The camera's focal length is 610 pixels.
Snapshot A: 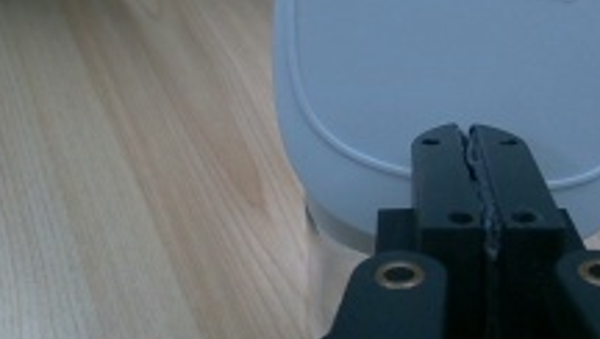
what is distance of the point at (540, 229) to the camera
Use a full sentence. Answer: The camera sees the point at (540, 229) at a depth of 7.4 cm.
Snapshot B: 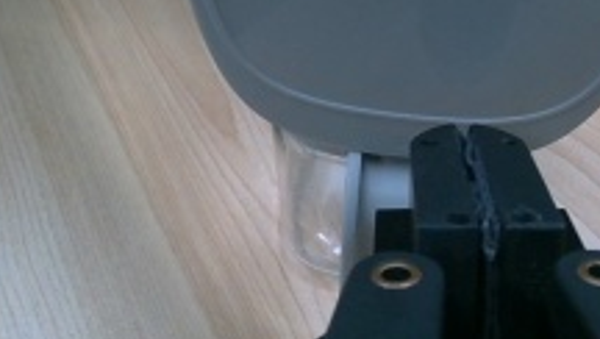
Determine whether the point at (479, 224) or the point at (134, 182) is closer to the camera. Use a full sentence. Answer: Between the point at (134, 182) and the point at (479, 224), the nearer to the camera turns out to be the point at (479, 224).
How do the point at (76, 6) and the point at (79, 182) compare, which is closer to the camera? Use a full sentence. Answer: Weighing the point at (76, 6) against the point at (79, 182) for camera distance, the nearer is the point at (79, 182).
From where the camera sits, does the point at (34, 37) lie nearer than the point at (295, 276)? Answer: no
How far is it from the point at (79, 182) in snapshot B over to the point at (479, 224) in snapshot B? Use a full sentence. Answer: As the crow flies, the point at (79, 182) in snapshot B to the point at (479, 224) in snapshot B is 19.4 cm.
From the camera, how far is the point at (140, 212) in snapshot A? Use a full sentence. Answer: The camera is separated from the point at (140, 212) in snapshot A by 25.4 cm.
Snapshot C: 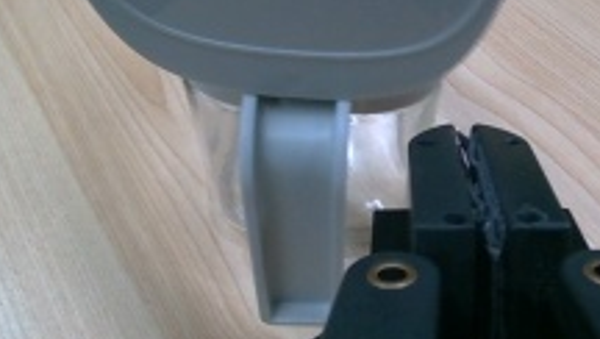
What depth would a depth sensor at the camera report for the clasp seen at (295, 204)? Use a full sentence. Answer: The clasp seen at (295, 204) has a depth from the camera of 13.0 cm.
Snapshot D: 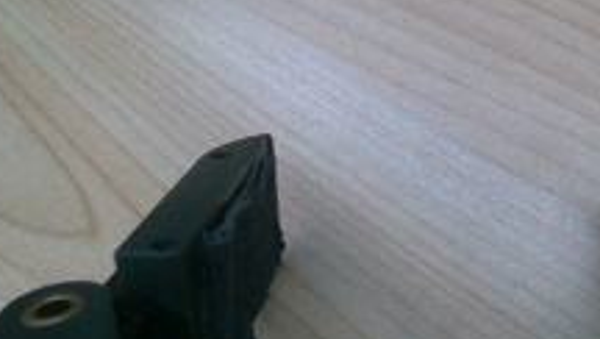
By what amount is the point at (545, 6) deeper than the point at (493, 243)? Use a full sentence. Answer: The offset in depth of the point at (545, 6) relative to the point at (493, 243) is 2.1 cm.
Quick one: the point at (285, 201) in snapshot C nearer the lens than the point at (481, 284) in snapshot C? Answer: no
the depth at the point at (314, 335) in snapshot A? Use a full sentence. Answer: Measured from the camera, the point at (314, 335) in snapshot A is 21.5 cm away.
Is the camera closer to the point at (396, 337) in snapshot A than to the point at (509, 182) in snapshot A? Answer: yes
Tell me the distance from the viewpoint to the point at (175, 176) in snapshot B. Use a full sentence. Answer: The depth of the point at (175, 176) in snapshot B is 24.3 cm.
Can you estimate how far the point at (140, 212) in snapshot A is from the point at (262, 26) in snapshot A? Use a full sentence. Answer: The real-world distance between the point at (262, 26) in snapshot A and the point at (140, 212) in snapshot A is approximately 13.1 cm.
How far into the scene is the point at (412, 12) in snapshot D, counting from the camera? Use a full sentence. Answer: In camera coordinates, the point at (412, 12) in snapshot D has a depth of 13.5 cm.
